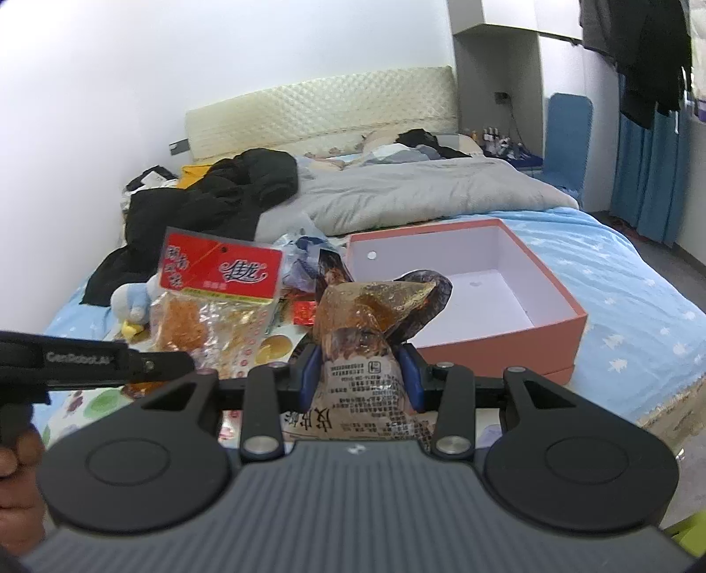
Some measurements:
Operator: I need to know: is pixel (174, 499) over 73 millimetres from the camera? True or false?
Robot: false
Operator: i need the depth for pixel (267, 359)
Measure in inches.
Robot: ~20.8 inches
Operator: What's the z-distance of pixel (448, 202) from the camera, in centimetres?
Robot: ~89.1 centimetres
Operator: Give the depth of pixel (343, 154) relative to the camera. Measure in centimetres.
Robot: ~200.4 centimetres
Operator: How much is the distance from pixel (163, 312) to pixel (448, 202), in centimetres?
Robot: ~82.5 centimetres
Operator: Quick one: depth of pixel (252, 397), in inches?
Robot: ~2.9 inches
